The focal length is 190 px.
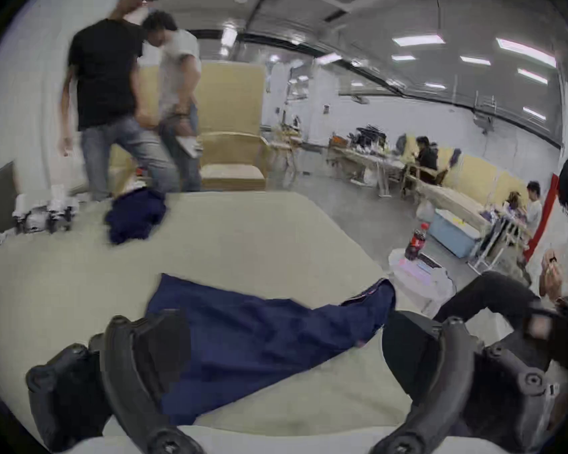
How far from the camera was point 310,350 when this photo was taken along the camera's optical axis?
299mm

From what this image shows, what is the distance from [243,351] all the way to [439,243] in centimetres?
247.2

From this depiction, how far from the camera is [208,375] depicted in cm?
24.3

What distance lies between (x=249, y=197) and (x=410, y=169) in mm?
3283

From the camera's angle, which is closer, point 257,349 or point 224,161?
point 257,349

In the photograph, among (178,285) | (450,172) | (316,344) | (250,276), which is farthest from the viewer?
(450,172)

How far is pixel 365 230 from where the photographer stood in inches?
72.16

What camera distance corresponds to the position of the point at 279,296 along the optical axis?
445mm

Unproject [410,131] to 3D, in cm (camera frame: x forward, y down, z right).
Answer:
(452.9, -294.4, 390.8)

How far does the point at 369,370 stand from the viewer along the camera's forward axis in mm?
289

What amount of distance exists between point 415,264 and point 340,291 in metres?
0.398

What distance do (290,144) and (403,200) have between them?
228.5cm

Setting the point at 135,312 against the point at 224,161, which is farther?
the point at 224,161

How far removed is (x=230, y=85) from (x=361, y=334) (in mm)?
2004

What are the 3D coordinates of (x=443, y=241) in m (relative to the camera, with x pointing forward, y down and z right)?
(1.721, 0.187, 1.873)

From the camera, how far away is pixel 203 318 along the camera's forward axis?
33.8 centimetres

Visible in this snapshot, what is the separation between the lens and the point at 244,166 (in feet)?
5.158

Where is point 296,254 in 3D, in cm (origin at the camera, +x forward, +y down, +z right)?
(60.1, 8.7, 4.0)

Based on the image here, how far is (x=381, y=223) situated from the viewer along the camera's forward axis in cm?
201.6

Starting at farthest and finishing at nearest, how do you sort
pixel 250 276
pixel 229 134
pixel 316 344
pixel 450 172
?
pixel 450 172 → pixel 229 134 → pixel 250 276 → pixel 316 344

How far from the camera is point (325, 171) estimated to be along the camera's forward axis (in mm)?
3845

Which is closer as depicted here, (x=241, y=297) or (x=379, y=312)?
(x=379, y=312)

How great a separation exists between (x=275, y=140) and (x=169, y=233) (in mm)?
3030
